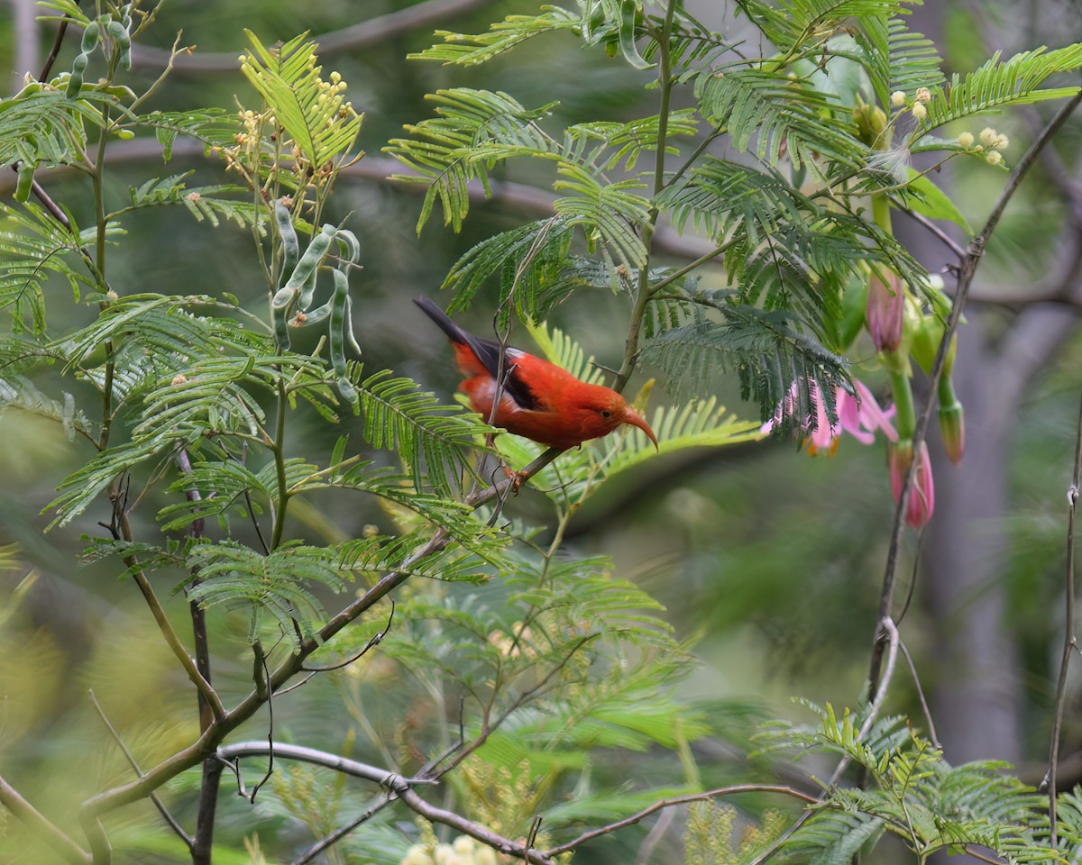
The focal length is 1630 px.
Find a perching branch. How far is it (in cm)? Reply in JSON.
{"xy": [275, 678], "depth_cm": 76.0}
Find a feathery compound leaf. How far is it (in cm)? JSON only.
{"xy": [748, 355], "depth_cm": 81.4}
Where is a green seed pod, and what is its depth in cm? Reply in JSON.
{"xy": [340, 336], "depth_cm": 71.8}
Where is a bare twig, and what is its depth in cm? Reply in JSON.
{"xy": [680, 801], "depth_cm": 83.8}
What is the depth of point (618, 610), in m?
1.015
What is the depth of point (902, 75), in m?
0.902
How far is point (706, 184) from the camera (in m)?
0.781
